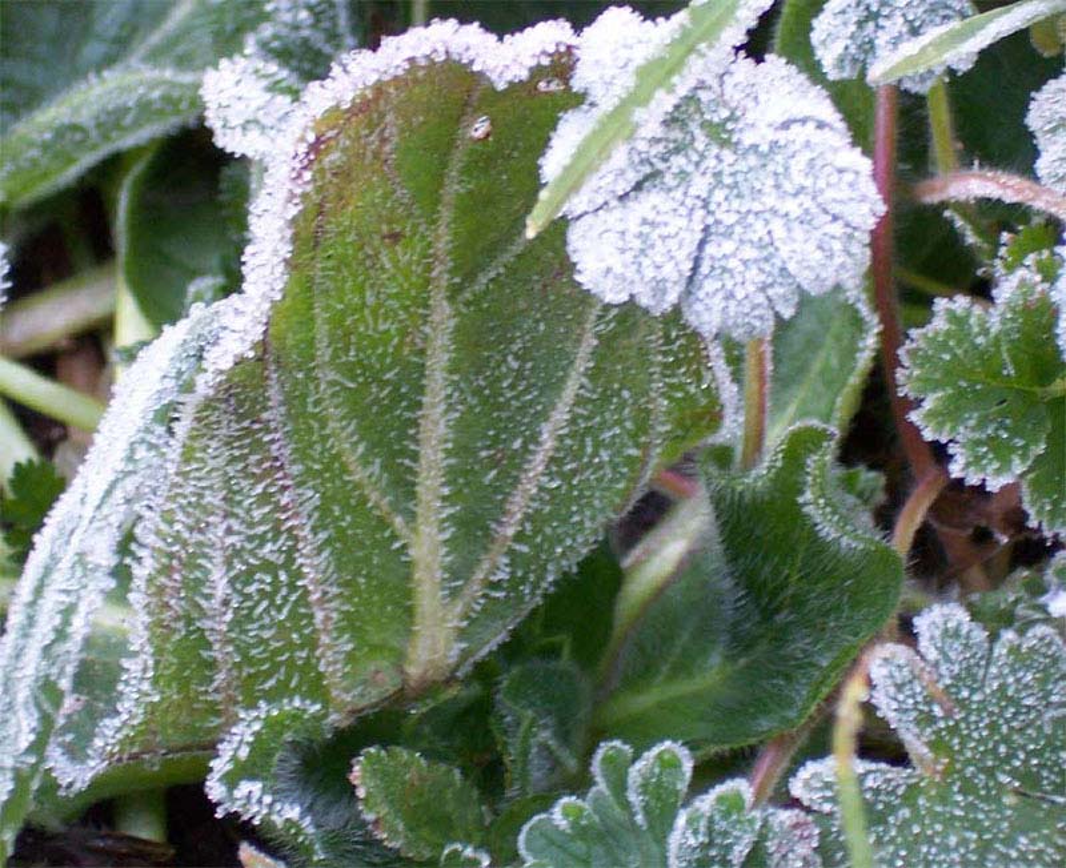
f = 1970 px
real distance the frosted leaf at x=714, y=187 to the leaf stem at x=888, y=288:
0.049m
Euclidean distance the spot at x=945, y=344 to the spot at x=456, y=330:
0.051m
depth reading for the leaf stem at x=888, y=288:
0.225m
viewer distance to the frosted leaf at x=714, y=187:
0.182m
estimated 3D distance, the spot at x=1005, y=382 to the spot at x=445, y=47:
0.068m
